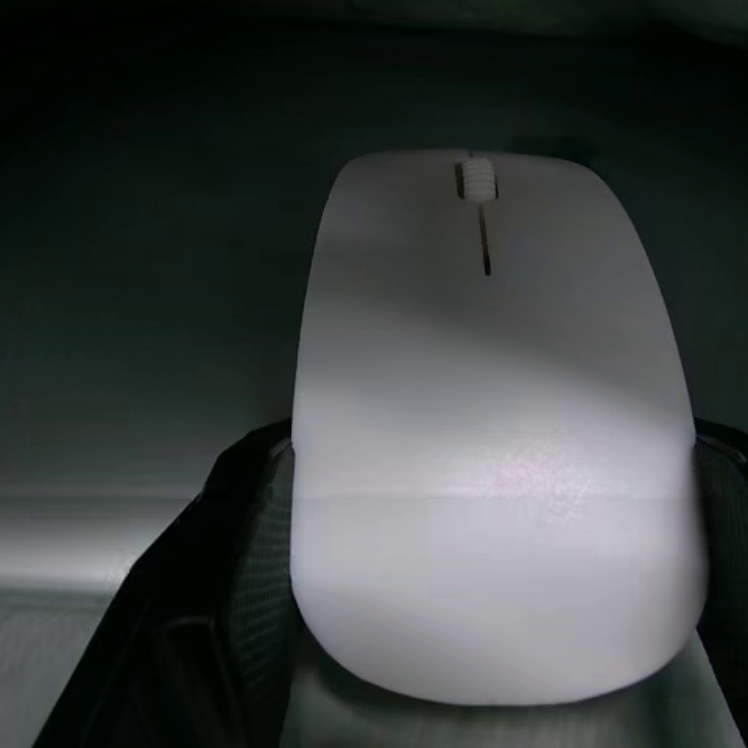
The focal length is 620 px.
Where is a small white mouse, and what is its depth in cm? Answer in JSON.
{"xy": [499, 549], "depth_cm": 7.5}
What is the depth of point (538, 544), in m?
0.075
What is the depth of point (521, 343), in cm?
8.8
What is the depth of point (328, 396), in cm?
8.1
